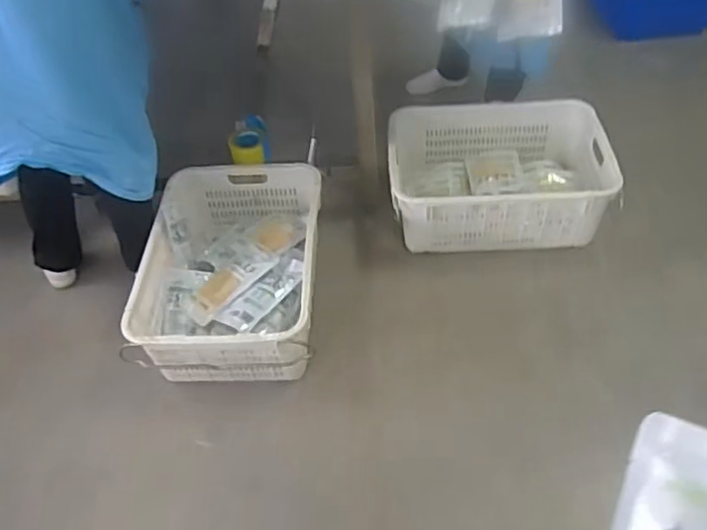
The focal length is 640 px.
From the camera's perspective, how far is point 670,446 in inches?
15.79

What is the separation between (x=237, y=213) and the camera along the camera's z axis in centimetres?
186.8

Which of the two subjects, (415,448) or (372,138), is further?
(372,138)

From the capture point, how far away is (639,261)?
6.109 feet

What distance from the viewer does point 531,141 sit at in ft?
6.506

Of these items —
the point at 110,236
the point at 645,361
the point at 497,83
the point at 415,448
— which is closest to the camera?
the point at 415,448

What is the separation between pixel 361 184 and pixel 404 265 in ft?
0.878

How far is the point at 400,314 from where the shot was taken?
174.9 cm

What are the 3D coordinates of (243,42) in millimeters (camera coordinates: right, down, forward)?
(-406, -819, 2346)

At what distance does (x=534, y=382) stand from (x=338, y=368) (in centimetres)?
50.0

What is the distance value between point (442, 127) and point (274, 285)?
2.706ft

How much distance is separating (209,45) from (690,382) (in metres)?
1.890

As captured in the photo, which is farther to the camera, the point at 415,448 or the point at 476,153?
the point at 476,153

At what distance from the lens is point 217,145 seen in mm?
2403

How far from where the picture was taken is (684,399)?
1.581m

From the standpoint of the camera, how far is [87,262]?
185.0 cm

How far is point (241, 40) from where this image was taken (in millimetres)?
2345

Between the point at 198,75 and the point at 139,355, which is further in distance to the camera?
the point at 198,75

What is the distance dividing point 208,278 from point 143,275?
0.533 feet

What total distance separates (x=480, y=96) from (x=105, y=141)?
4.429 feet

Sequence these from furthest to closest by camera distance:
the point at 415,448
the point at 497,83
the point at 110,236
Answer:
1. the point at 497,83
2. the point at 110,236
3. the point at 415,448

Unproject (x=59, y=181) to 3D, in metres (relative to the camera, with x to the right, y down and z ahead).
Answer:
(-0.802, -0.229, 1.741)

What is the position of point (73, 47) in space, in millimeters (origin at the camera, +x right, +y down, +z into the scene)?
(-586, -455, 1337)
